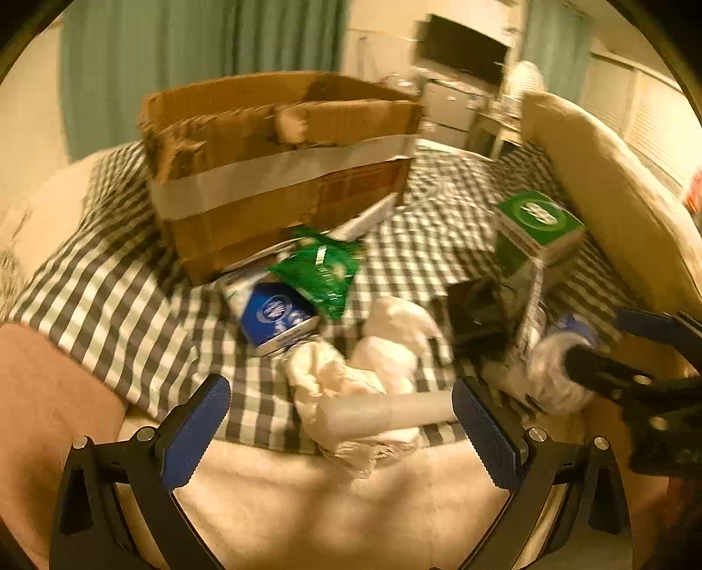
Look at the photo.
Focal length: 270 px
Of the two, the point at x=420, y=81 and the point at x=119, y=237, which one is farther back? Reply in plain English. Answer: The point at x=420, y=81 is the farther one.
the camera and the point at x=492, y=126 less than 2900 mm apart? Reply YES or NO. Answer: YES
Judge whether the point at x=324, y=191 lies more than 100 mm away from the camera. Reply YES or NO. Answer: YES
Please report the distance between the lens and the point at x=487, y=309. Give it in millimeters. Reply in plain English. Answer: Somewhere near 187 mm.
